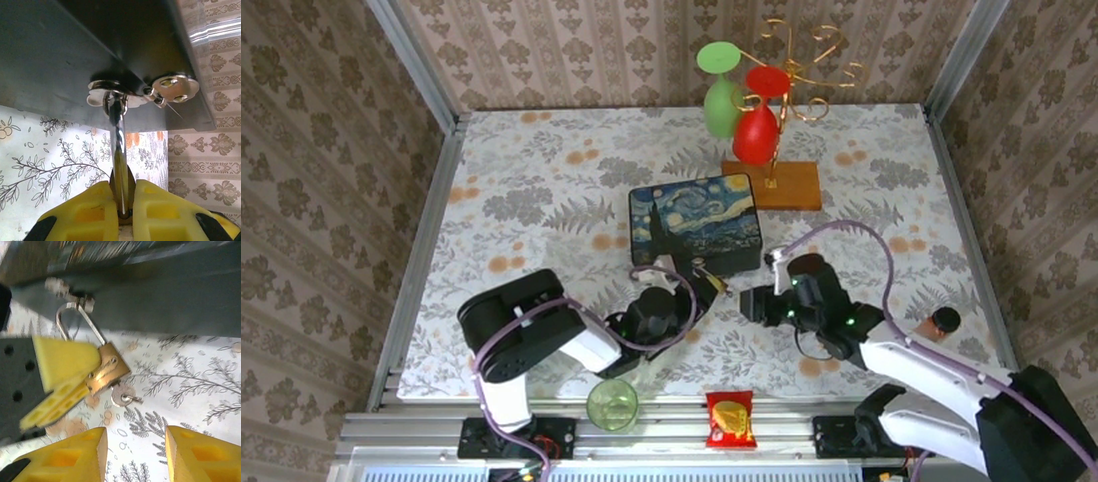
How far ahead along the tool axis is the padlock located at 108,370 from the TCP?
Around 4.2 cm

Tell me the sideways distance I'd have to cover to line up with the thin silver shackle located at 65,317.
7.8 cm left

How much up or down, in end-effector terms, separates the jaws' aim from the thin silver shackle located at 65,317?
2.3 cm up

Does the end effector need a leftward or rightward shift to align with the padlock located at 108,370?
Left

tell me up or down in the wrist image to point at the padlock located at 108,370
Up

